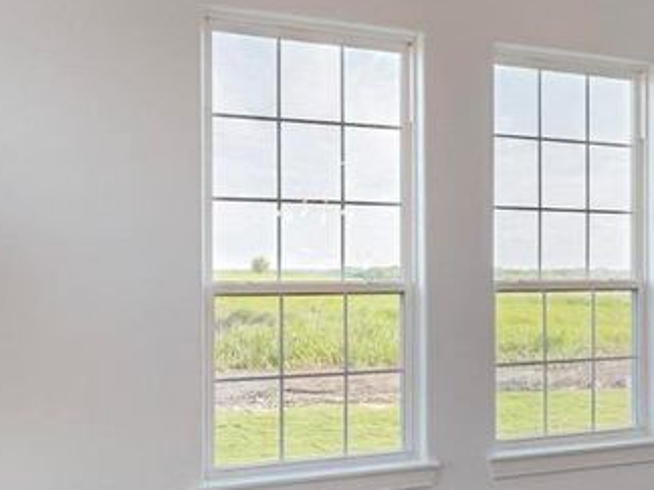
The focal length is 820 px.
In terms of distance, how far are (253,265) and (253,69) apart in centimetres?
75

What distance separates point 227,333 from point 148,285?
0.35 meters

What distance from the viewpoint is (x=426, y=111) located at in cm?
332

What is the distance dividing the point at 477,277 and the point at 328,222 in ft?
2.19

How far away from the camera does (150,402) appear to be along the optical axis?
3.00 metres

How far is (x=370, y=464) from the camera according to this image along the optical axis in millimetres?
3246

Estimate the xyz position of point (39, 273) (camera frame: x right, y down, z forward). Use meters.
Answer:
(-0.95, 0.10, 2.90)

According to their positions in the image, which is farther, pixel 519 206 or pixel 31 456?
pixel 519 206

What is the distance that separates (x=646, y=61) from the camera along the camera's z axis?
12.0 ft

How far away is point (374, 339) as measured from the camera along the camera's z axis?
3.32 m

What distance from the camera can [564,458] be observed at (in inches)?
136

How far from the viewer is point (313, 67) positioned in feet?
10.8

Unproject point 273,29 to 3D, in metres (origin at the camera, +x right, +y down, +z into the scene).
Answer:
(-0.19, -0.83, 3.23)

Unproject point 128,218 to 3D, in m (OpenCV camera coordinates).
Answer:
(-0.68, -0.09, 3.00)

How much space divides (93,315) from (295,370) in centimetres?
78

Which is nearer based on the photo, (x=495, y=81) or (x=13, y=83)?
(x=13, y=83)

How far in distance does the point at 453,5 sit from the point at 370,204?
2.94 ft

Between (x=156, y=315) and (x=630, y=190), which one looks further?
(x=630, y=190)

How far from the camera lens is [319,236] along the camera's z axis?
3274mm

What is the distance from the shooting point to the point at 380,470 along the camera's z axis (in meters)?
3.21

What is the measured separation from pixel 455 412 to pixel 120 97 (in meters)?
1.77
